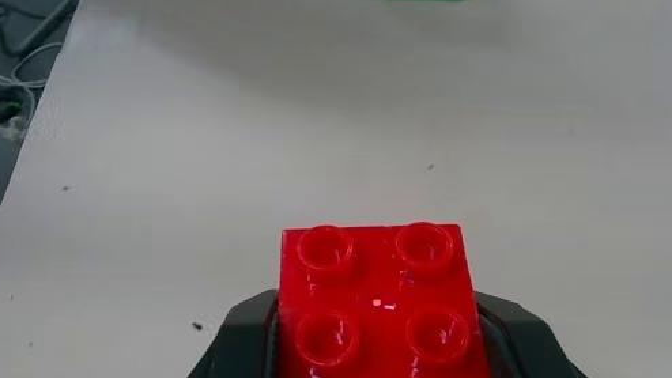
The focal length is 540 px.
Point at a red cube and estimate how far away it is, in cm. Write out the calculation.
Pixel: (385, 340)
Endpoints: (283, 349), (482, 341)
Size in the image = sqrt((482 - 283)^2 + (349 - 341)^2) = 199 px
Actual size: about 2.9 cm
Distance = focal length * actual size / size in the image = 540 * 2.9 / 199 = 7.9 cm
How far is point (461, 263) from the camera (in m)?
0.09
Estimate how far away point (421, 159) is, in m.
0.16
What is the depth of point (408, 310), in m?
0.08
